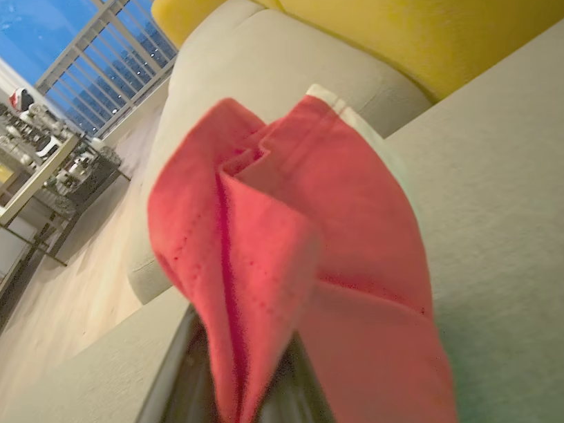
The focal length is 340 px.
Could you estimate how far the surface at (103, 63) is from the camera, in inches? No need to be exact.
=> 113 in
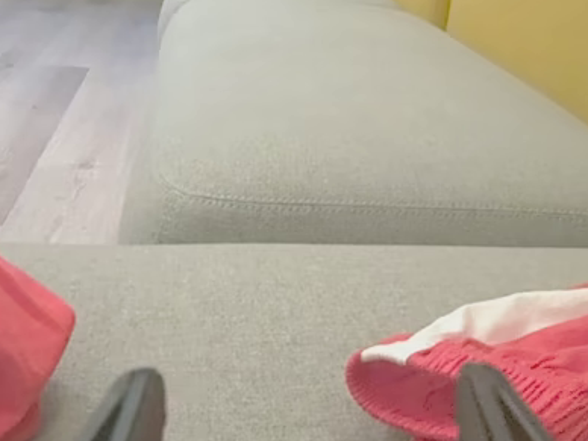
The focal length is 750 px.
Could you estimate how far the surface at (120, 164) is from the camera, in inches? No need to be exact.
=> 60 in
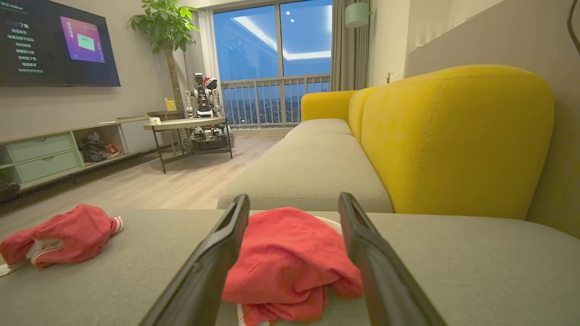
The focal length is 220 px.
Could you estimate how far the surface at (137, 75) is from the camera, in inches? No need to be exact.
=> 102 in
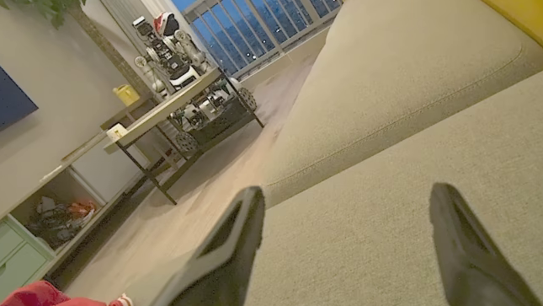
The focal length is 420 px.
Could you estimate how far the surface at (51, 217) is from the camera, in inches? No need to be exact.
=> 100 in
